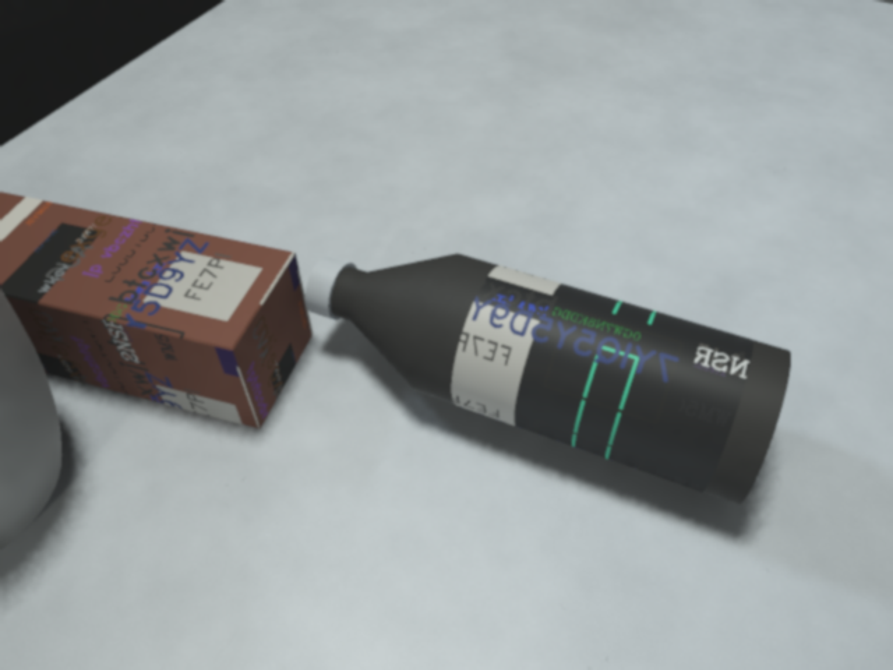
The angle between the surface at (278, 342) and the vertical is 0 degrees.
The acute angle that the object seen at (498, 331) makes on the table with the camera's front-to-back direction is 65 degrees.
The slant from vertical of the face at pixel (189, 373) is 0 degrees.
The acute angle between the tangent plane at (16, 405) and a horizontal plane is 87 degrees.
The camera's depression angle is 49 degrees.
